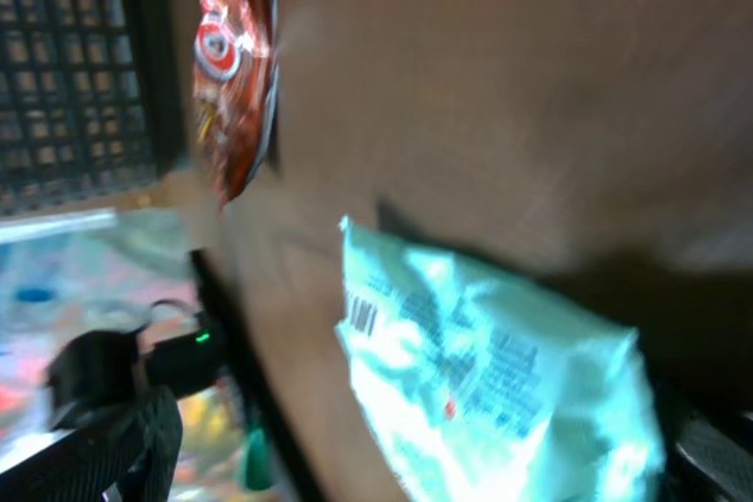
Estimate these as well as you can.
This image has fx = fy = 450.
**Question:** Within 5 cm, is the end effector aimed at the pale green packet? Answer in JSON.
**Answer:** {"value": true}

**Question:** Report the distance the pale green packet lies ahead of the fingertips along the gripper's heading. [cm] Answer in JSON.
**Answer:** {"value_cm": 0.6}

